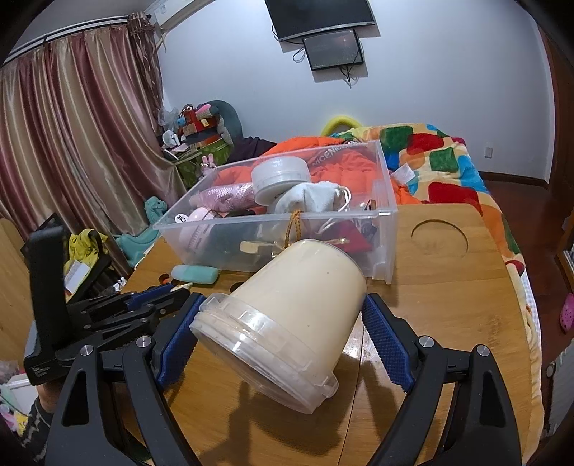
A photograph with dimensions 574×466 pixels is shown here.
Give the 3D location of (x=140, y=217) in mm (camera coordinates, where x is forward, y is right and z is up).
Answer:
(1675, -1269, 190)

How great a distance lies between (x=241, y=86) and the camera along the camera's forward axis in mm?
1566

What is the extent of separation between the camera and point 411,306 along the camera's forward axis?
0.512 ft

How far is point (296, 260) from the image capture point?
0.354 ft

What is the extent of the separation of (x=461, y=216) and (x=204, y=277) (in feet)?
1.047

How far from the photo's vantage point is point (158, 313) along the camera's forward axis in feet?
0.518

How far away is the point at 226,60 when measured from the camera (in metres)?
1.413

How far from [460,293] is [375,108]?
5.602 ft

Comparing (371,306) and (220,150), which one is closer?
(371,306)

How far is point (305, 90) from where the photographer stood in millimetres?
1459

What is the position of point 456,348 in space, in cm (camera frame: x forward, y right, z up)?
(11.3, 13.2, -8.3)

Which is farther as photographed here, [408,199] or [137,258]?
[137,258]

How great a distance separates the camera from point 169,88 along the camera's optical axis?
1.699m

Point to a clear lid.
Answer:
(263, 346)

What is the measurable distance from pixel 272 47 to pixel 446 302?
76.33 inches

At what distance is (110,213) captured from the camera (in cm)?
139.3

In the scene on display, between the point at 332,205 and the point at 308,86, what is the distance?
1687 millimetres

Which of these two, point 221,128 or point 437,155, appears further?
point 221,128
